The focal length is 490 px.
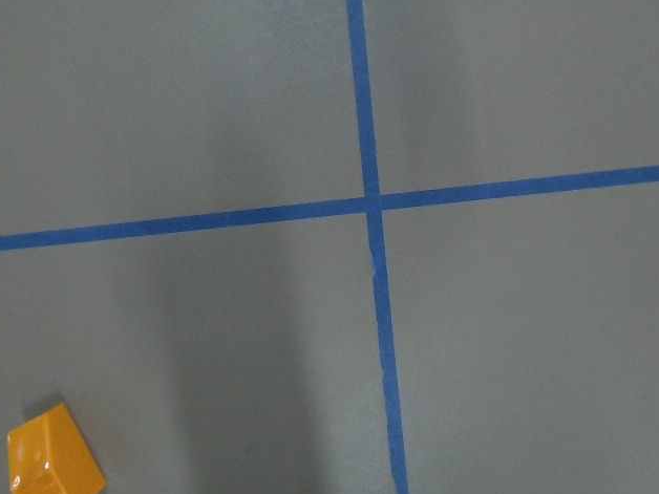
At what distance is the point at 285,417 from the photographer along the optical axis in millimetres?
321

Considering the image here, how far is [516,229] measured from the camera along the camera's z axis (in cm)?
31.0

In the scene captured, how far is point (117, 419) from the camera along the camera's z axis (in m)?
0.326

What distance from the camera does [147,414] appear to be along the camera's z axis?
32.5 centimetres

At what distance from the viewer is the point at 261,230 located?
0.316m

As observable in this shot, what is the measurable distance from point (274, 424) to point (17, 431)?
16.4cm

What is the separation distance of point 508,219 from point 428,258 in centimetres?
5.6

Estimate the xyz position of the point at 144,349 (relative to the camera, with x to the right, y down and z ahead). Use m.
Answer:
(-0.123, 0.069, 0.323)

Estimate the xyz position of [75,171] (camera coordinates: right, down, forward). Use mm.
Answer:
(-167, -50, 319)

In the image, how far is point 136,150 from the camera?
31.6 centimetres

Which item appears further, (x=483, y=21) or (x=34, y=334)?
(x=34, y=334)

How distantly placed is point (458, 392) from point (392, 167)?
152mm

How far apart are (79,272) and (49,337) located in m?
0.049

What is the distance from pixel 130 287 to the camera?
0.321m

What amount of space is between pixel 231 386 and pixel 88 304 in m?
0.110

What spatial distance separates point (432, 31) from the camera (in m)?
0.305

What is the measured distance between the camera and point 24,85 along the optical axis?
12.49 inches

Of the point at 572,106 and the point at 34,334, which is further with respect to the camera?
the point at 34,334

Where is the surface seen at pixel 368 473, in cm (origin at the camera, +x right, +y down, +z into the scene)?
(2.6, 15.0, 32.1)

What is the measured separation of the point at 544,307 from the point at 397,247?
102mm
